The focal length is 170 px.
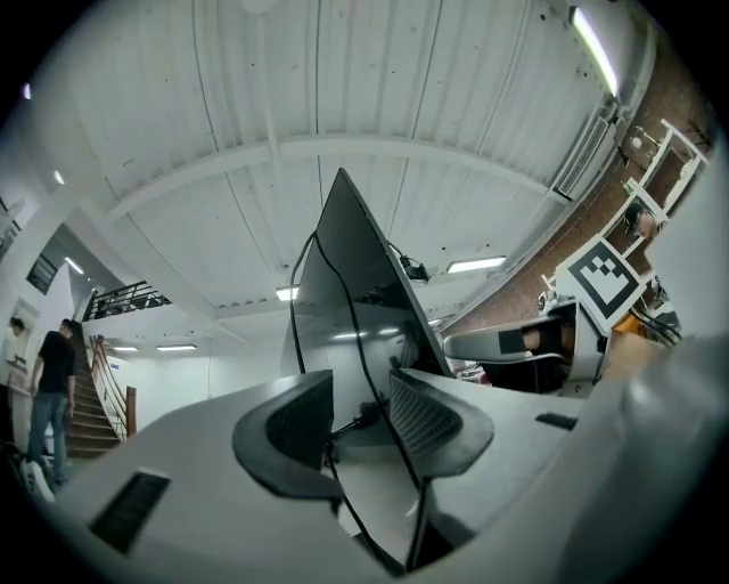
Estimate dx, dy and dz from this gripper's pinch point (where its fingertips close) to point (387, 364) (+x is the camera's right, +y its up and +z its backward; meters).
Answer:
(0.013, -0.008, -0.025)

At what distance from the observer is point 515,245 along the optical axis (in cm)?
270.1

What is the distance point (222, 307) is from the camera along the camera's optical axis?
7.466 feet

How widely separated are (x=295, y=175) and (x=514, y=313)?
4699 mm

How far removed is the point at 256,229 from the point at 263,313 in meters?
1.38

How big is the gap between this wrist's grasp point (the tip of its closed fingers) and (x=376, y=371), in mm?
42

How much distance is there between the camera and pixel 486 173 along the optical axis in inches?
53.86

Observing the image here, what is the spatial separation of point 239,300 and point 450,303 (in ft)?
16.61

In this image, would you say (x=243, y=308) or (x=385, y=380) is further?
(x=243, y=308)

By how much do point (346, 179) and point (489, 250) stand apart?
134.93 inches

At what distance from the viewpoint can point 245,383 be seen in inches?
108.35

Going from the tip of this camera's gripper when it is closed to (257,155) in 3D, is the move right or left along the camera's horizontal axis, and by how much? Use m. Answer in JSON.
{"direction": "left", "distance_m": 0.640}

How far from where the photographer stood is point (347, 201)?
0.19 m

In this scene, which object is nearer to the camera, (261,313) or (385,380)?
(385,380)

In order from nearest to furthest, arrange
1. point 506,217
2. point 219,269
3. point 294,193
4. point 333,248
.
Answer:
point 333,248, point 294,193, point 219,269, point 506,217

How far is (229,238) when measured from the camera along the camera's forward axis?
1.40m

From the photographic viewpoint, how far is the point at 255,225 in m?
1.38

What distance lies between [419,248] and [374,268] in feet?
7.53

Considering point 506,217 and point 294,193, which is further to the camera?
point 506,217

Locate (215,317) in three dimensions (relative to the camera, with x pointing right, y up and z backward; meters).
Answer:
(-2.283, -0.419, -2.184)

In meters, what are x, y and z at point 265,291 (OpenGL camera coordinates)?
(-1.359, -0.009, -2.237)

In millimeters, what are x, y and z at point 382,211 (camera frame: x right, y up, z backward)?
(199, 796, -1623)

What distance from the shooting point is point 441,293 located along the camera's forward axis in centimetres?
383.2

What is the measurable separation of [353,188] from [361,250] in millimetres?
83

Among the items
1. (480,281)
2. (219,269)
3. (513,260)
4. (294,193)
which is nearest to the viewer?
(294,193)

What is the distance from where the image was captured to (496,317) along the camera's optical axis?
3.67 metres

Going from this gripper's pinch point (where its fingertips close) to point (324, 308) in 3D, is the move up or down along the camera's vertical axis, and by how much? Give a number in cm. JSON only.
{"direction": "up", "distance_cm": 2.6}
